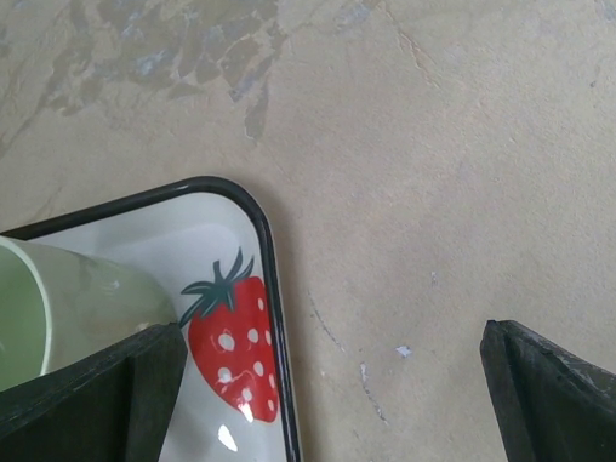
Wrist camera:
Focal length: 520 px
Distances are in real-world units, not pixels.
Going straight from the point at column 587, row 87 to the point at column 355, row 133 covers 113 millimeters.
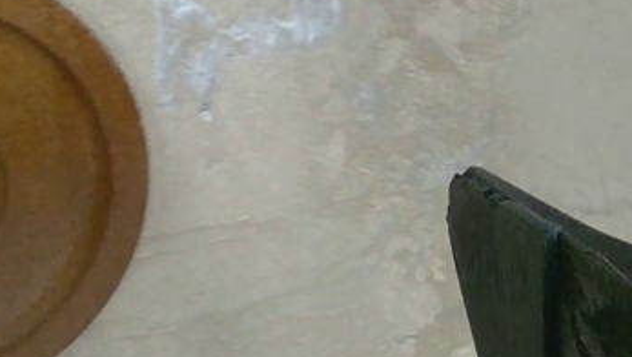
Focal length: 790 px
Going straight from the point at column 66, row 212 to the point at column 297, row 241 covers 74 millimeters.
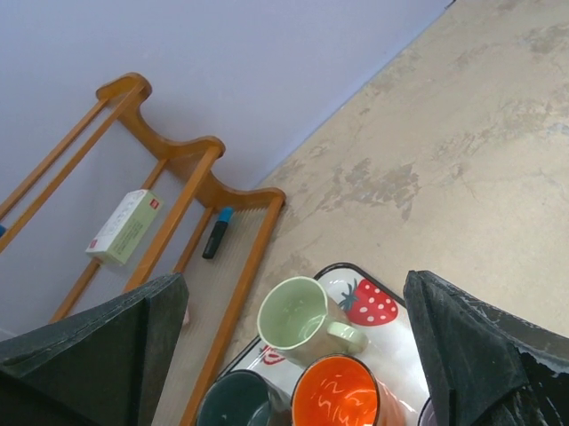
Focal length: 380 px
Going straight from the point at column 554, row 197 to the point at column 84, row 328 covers 512 millimeters.
